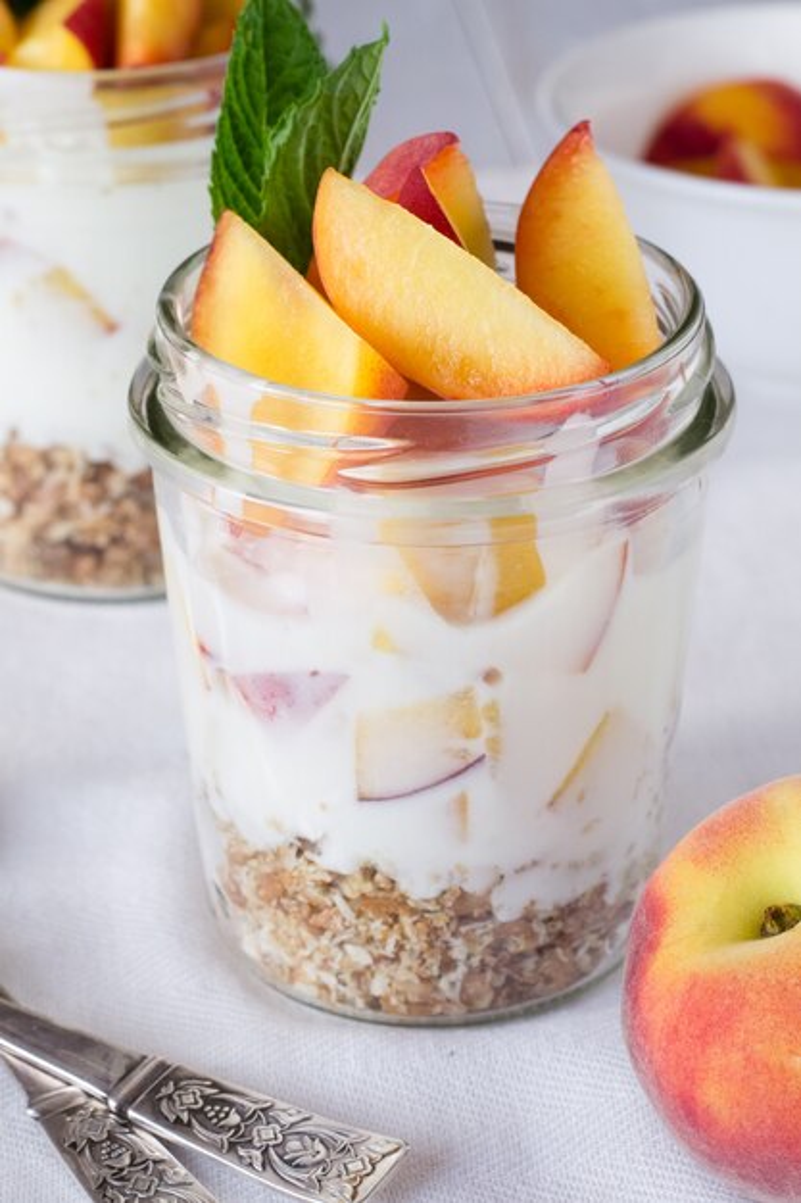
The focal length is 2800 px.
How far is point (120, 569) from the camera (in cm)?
57.0
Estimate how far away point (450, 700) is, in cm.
40.9
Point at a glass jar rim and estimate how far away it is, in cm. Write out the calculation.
Pixel: (517, 414)
Endpoints: (137, 419), (730, 408)
Size in pixels = √((730 - 137)² + (419 - 408)²) = 593 px
Actual size ≈ 8.6 cm
Distance from the camera = focal length · actual size / size in pixels = 2800 · 8.6 / 593 = 40.6 cm
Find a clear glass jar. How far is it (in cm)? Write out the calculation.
Pixel: (433, 662)
Endpoints: (410, 1019), (508, 212)
Size in pixels = √((508 - 410)² + (1019 - 212)²) = 813 px
Actual size ≈ 12.1 cm
Distance from the camera = focal length · actual size / size in pixels = 2800 · 12.1 / 813 = 41.7 cm
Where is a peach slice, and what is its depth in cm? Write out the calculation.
Pixel: (436, 302)
Endpoints: (314, 218), (559, 387)
Size in pixels = √((559 - 314)² + (387 - 218)²) = 298 px
Actual size ≈ 4.2 cm
Distance from the camera = focal length · actual size / size in pixels = 2800 · 4.2 / 298 = 39.5 cm
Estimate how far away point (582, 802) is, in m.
0.429
